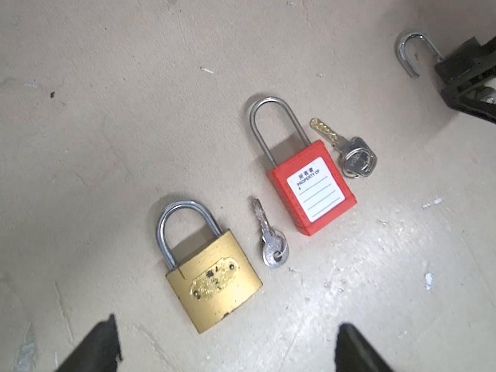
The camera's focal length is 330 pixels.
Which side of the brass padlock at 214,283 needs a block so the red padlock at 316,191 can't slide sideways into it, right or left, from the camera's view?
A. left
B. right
B. right
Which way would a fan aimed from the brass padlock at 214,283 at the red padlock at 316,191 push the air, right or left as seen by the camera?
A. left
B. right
B. right
